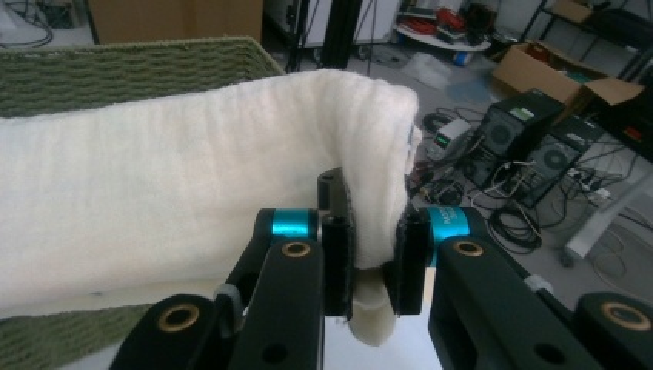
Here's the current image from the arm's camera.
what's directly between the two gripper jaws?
A bunched part of the white cloth is between the jaws.
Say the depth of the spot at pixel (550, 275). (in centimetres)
127.9
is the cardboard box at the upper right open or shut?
The cardboard box is open, with its flaps out.
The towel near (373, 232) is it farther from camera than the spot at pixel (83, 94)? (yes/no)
No.
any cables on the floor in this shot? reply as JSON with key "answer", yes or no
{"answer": "yes"}
